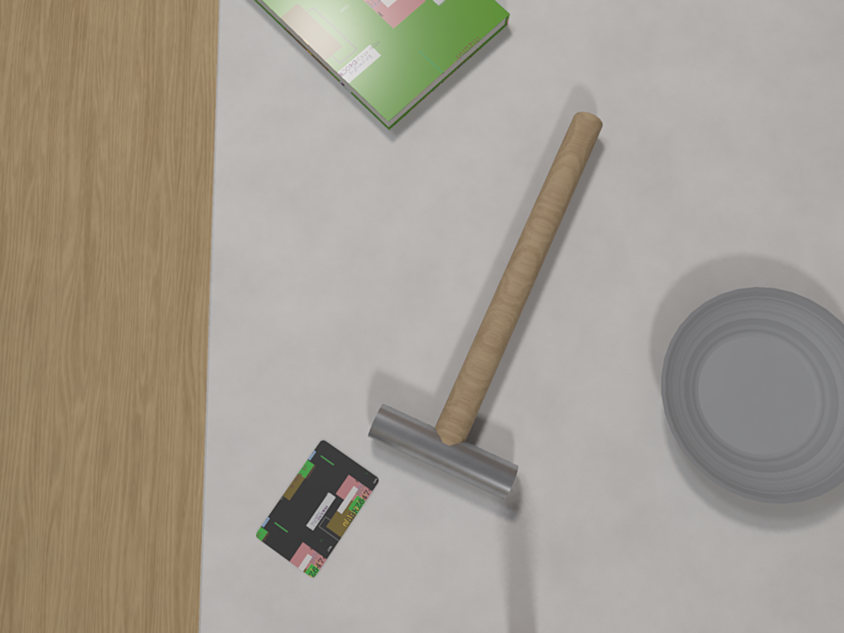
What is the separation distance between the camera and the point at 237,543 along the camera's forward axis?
0.53 meters

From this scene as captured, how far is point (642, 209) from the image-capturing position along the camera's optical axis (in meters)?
0.58

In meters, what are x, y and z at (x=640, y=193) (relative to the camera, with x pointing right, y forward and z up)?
(0.179, 0.583, 0.101)

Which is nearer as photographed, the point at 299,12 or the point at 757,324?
the point at 757,324

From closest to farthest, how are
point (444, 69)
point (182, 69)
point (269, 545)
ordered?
point (269, 545), point (444, 69), point (182, 69)

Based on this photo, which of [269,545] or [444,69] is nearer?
[269,545]

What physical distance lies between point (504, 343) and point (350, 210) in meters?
0.17

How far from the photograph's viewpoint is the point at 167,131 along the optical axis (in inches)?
54.26

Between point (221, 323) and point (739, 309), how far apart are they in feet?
1.32

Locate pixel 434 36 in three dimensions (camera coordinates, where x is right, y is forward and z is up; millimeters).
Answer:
(10, 593, 233)

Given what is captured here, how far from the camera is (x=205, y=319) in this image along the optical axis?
1.30 meters

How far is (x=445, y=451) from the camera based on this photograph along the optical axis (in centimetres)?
51.4

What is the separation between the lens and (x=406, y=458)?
21.20 inches

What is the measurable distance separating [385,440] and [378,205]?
191 mm

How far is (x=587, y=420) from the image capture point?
0.55m

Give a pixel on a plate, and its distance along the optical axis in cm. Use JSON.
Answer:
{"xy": [759, 394], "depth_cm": 54.6}

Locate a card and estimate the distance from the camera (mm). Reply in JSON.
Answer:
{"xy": [317, 508], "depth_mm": 530}

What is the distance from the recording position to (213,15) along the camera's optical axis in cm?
143.0

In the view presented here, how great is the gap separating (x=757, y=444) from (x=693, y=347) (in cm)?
8.6
